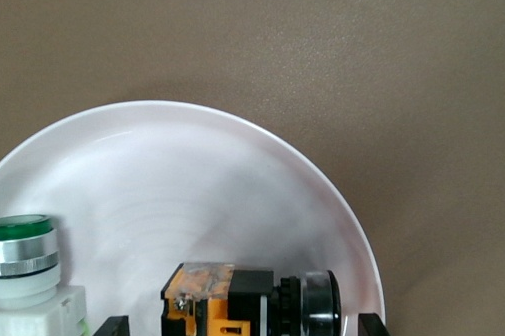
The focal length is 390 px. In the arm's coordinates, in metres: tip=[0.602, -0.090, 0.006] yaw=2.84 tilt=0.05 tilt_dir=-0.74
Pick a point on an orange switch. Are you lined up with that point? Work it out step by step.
Orange switch: at (247, 319)
Where the gripper would land: (243, 321)
Gap right in the image: about 0.004 m
Gap up in the image: about 0.008 m
Image right, in the arm's axes = (cos(yaw), sin(yaw)) = (cos(2.84), sin(2.84)) = (-0.955, 0.297)
Image up, in the arm's axes = (-sin(yaw), cos(yaw)) = (-0.297, -0.955)
Move = gap right * image right + gap up * image up = 0.004 * (-0.955, 0.297) + 0.008 * (-0.297, -0.955) = (-0.006, -0.006) m
New position = tip + move = (0.602, -0.090) + (-0.006, -0.006) = (0.596, -0.096) m
Length of the move = sqrt((-0.006)^2 + (-0.006)^2) = 0.008 m
Lined up (within 0.02 m)? 0.008 < 0.02, so yes
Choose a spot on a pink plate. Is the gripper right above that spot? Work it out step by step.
Pink plate: at (197, 169)
Where the gripper would land: (243, 321)
Gap right in the image: about -0.020 m
Gap up in the image: about 0.064 m
Image right, in the arm's axes = (cos(yaw), sin(yaw)) = (cos(2.84), sin(2.84)) = (-0.955, 0.297)
Image up, in the arm's axes = (-sin(yaw), cos(yaw)) = (-0.297, -0.955)
Move = gap right * image right + gap up * image up = -0.020 * (-0.955, 0.297) + 0.064 * (-0.297, -0.955) = (0.000, -0.067) m
New position = tip + move = (0.602, -0.090) + (0.000, -0.067) = (0.602, -0.157) m
Length of the move = sqrt(0.000^2 + (-0.067)^2) = 0.067 m
Lined up (within 0.02 m)? 0.067 >= 0.02, so no
